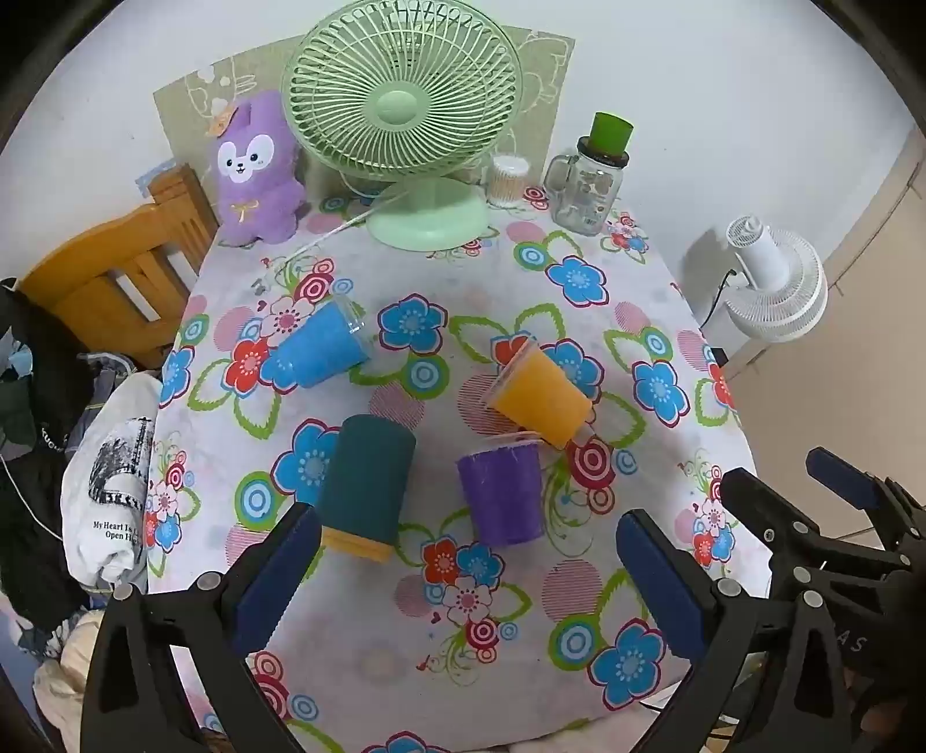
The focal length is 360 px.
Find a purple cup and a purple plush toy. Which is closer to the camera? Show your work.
Purple cup: at (499, 476), depth ≈ 24.8 cm
Purple plush toy: at (261, 197), depth ≈ 35.3 cm
Comparison: 24.8 < 35.3
Closer: purple cup
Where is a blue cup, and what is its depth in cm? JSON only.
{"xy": [326, 346], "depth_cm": 29.6}
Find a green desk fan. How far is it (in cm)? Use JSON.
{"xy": [358, 113], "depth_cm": 21.7}
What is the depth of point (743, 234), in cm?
48.7
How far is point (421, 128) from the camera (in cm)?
23.9
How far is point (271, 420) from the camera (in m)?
0.32
